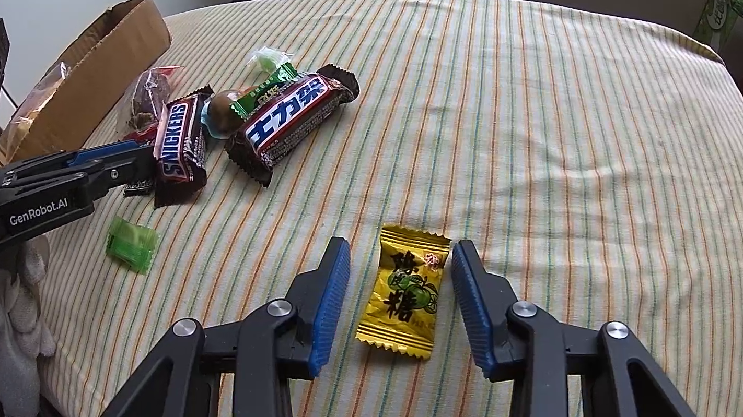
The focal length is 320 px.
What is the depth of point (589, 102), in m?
0.17
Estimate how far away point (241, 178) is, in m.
0.16
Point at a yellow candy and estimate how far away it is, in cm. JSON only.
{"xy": [399, 316], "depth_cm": 10.5}
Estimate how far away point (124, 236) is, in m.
0.13
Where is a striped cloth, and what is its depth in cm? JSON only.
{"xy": [603, 163], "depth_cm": 14.4}
